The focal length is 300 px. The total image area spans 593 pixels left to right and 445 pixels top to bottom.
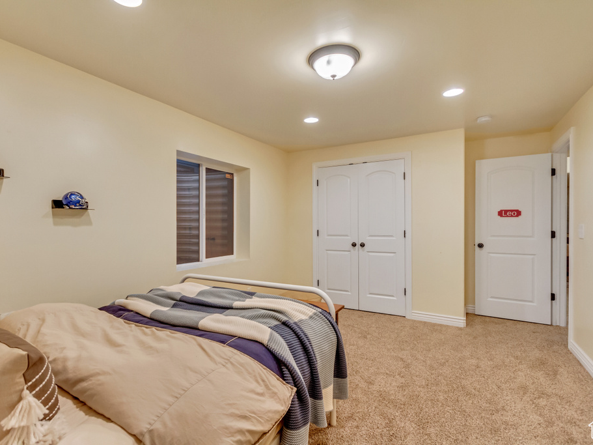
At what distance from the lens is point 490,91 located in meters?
2.54

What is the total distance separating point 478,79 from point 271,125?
6.31 feet

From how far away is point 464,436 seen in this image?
173cm

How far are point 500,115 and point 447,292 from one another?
198cm

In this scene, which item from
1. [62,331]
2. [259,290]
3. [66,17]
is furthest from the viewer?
[259,290]

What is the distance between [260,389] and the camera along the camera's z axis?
109 cm

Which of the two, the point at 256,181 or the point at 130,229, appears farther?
the point at 256,181

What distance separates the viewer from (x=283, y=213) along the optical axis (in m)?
4.56

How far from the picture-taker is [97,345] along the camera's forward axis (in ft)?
3.82

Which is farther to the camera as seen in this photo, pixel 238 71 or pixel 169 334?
pixel 238 71

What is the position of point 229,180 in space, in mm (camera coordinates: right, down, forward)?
(-863, -540, 3835)

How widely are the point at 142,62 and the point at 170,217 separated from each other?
1.30 meters

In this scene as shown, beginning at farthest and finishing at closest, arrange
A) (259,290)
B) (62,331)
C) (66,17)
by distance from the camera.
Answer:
1. (259,290)
2. (66,17)
3. (62,331)

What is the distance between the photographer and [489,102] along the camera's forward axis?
2779 mm

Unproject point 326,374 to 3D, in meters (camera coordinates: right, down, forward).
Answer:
(0.15, 0.77, 1.54)

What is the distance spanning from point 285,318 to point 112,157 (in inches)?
73.0

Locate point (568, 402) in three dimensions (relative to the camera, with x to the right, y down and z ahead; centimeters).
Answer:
(179, 119, 208)

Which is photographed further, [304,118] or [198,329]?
[304,118]

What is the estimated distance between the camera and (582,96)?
8.68 feet

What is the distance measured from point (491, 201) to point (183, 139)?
12.1 ft

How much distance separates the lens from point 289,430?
1.19 meters

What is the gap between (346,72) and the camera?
199 centimetres

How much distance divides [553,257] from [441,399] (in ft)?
8.48
